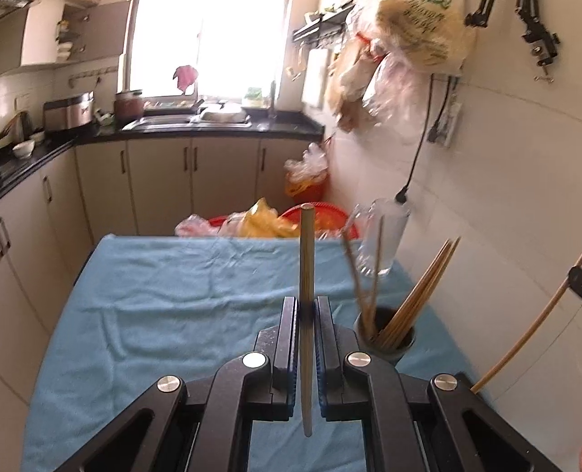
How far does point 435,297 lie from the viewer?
2.112 feet

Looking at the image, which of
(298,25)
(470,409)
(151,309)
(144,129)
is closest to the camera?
(470,409)

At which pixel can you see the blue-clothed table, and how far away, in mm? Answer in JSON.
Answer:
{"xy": [150, 316], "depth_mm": 407}

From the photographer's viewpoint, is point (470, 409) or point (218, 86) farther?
point (218, 86)

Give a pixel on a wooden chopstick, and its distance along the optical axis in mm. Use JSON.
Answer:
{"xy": [307, 257], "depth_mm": 126}

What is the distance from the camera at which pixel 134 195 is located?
1.409 meters

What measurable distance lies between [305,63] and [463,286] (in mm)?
1658

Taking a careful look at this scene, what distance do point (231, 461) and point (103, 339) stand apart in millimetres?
431

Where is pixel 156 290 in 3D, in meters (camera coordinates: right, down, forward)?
(-0.245, 0.098, 0.460)

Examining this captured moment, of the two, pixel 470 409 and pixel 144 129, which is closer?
pixel 470 409

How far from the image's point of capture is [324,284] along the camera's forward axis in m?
0.538

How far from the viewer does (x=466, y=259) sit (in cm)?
54.3

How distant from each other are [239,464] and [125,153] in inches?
62.80

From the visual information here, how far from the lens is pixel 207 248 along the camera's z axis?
1.937ft

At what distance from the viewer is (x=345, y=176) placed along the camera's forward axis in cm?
119.1

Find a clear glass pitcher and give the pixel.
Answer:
(388, 239)

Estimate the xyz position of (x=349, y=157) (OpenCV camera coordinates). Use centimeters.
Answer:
(24.9, -33.7, 114.3)

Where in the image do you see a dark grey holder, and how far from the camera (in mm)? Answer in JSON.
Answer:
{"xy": [389, 341], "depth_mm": 342}

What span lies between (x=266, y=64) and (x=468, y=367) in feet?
6.623

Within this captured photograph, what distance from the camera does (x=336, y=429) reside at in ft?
0.958

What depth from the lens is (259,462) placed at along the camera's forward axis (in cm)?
24.4
